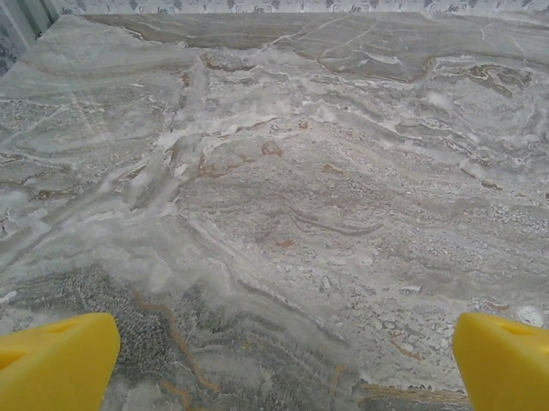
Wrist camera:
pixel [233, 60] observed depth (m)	0.30
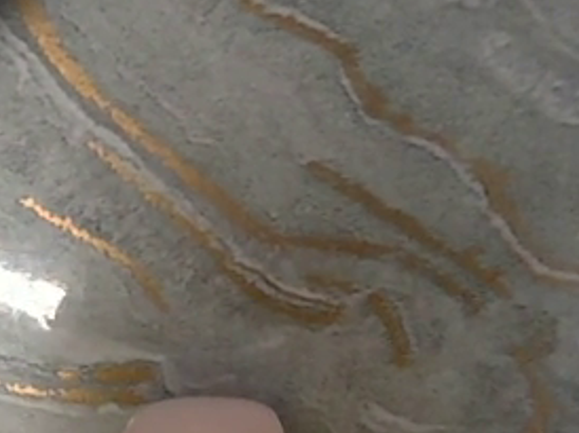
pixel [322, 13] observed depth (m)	0.08
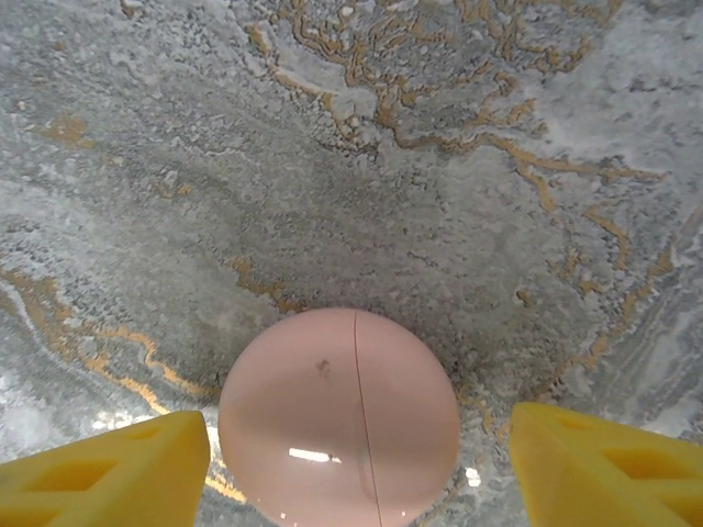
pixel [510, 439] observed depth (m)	0.09
